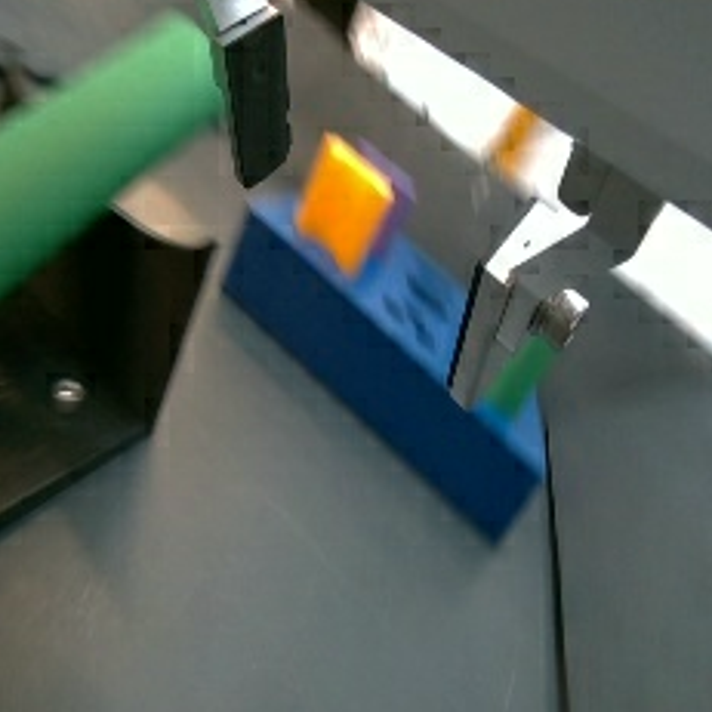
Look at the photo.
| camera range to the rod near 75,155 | 16 cm |
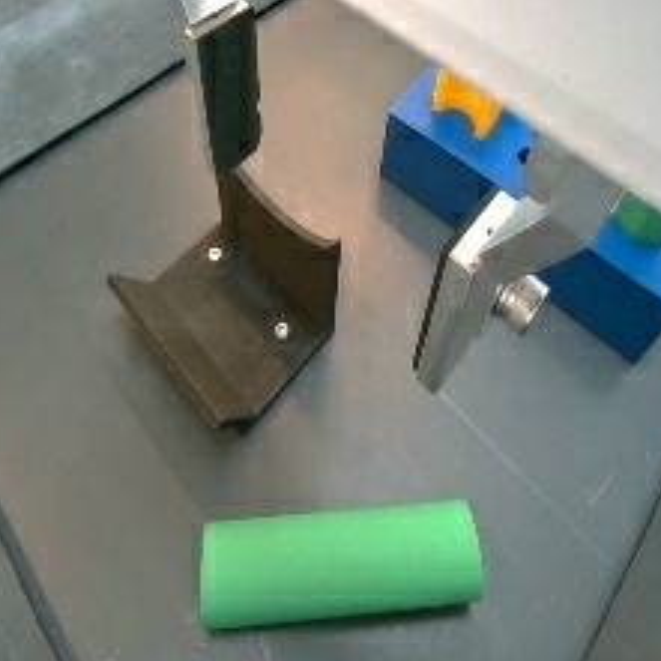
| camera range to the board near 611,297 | 33 cm |
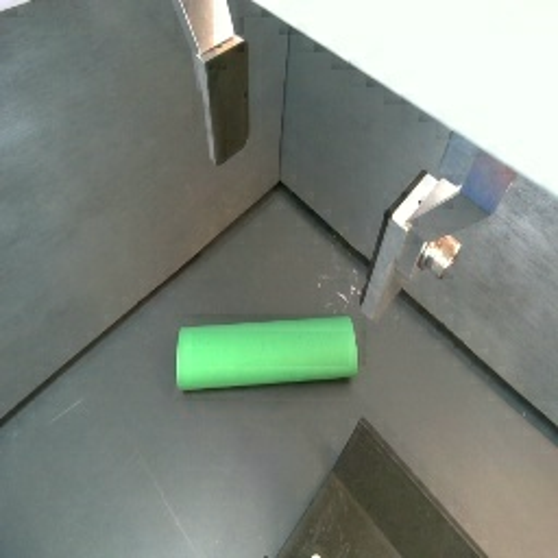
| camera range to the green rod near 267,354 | 28 cm |
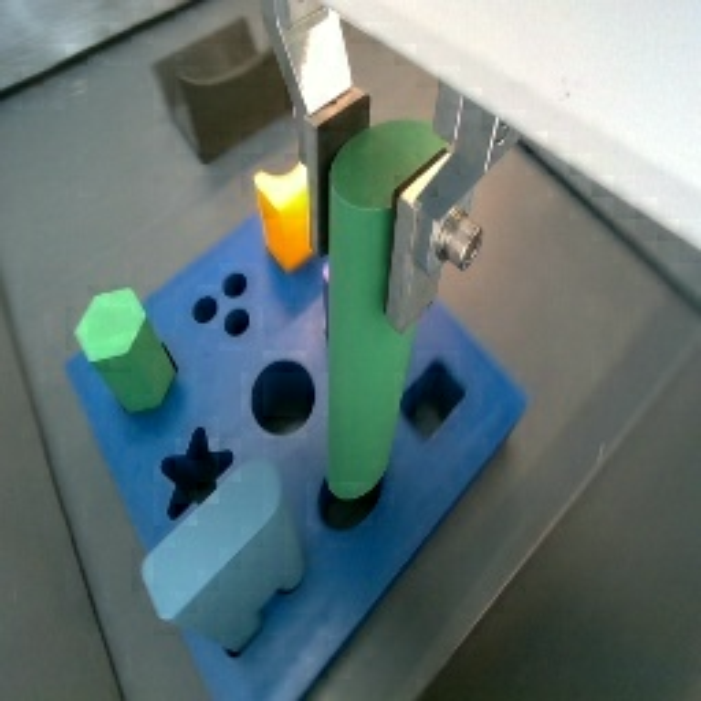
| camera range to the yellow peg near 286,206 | 29 cm |
